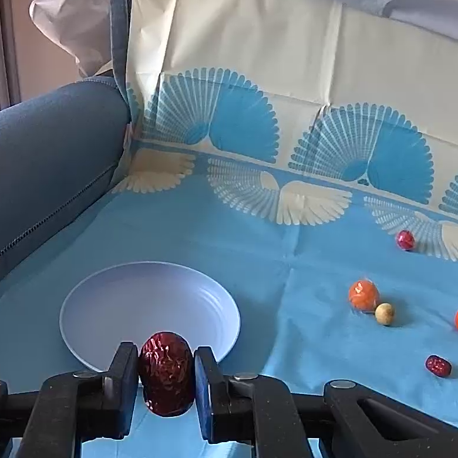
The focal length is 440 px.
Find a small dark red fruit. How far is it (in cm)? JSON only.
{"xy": [406, 242], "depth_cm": 61.7}
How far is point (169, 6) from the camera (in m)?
0.754
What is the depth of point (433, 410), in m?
0.381
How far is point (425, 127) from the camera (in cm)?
66.9
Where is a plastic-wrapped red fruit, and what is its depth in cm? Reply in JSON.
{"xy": [165, 361], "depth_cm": 12.9}
